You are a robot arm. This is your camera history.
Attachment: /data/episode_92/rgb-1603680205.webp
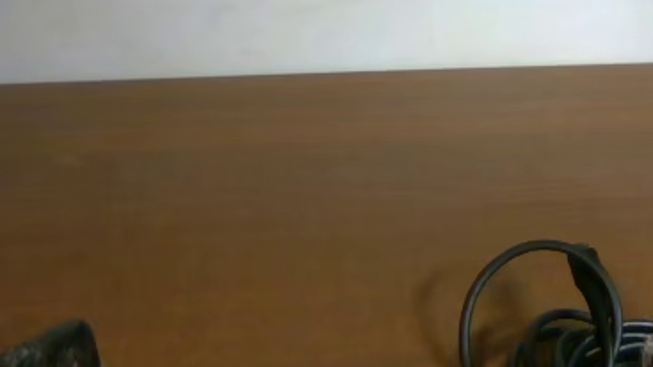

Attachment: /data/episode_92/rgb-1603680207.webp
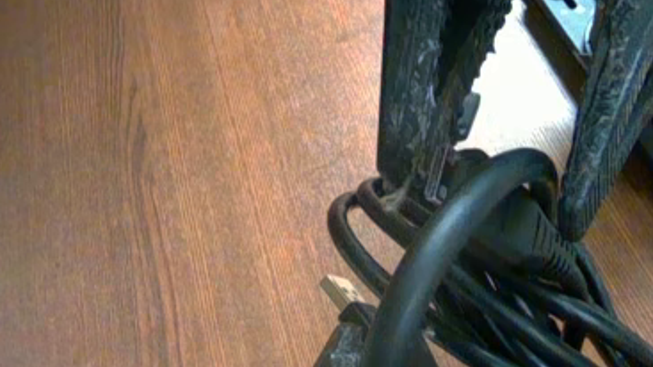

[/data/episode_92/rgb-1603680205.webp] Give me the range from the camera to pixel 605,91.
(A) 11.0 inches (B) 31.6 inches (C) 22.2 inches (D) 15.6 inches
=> C
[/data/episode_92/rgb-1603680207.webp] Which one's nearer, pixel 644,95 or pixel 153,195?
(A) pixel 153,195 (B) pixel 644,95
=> B
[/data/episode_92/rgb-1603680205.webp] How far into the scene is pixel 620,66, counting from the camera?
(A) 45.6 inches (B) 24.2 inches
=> B
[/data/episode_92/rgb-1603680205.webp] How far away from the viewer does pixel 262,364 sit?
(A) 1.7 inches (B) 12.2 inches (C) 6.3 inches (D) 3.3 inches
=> B
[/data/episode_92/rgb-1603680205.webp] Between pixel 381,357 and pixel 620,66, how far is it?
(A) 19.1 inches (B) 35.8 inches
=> A
